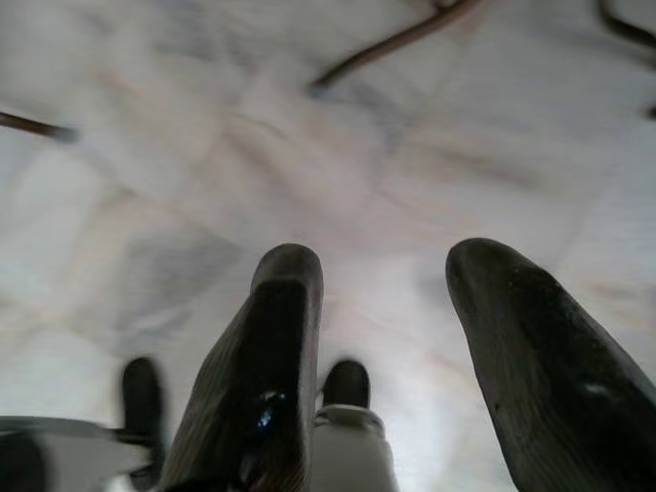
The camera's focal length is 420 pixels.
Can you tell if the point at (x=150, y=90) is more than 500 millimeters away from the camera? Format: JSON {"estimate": true}
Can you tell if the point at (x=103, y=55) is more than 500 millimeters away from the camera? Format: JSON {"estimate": true}
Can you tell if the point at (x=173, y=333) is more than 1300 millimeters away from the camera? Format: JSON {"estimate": false}
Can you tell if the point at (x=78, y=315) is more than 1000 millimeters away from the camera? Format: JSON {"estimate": false}
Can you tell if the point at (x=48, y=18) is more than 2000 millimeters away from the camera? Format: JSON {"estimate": false}
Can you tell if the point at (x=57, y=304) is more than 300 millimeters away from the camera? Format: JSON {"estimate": true}
